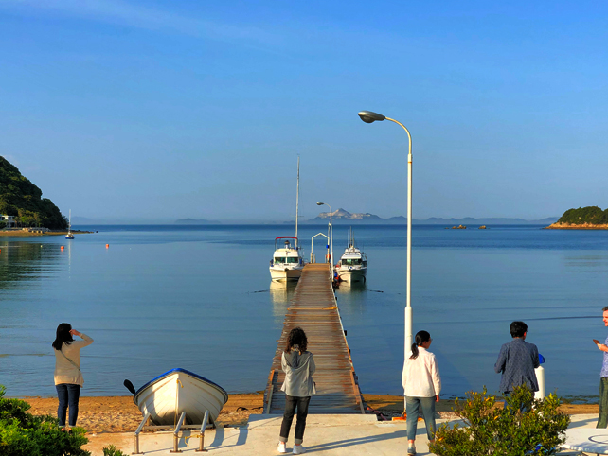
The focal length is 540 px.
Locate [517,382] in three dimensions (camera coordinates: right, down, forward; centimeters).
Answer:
(306, 222, 782)

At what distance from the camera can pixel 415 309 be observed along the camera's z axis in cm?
3546

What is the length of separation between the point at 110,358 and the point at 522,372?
1811 cm

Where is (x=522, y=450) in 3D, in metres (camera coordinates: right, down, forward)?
(2.28, 2.33, 5.71)

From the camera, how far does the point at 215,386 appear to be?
1043 cm

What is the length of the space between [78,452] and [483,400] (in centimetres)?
427

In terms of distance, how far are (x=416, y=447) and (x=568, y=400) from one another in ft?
33.0

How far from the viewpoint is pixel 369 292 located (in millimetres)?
46422

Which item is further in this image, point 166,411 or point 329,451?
point 166,411

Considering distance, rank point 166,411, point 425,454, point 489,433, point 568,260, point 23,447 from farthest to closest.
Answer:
1. point 568,260
2. point 166,411
3. point 425,454
4. point 489,433
5. point 23,447

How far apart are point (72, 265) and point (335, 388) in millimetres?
64205

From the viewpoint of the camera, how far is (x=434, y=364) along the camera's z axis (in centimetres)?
783

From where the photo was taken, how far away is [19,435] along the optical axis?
15.6 feet

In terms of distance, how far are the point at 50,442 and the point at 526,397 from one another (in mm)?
4945

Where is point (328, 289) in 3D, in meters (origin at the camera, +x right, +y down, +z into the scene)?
(1.47, 3.80, 33.19)

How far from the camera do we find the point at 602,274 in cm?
5721

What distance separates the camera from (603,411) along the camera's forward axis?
860 cm

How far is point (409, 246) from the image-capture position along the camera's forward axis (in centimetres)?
1106

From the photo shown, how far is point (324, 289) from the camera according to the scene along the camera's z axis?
33249mm

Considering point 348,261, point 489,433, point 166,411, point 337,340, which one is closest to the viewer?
point 489,433

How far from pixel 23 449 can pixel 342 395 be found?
9.37 metres

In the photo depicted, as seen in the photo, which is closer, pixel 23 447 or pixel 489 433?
pixel 23 447

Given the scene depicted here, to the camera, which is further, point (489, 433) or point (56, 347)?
point (56, 347)
